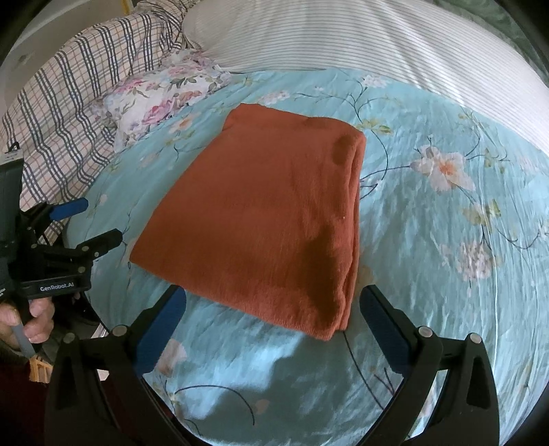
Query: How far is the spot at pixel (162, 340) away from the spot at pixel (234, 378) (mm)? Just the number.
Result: 107
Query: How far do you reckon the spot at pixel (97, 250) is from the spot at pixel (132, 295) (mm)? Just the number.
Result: 86
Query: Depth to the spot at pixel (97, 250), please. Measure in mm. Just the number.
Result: 144
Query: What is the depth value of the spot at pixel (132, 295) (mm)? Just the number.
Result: 204
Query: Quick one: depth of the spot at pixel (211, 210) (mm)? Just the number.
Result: 218
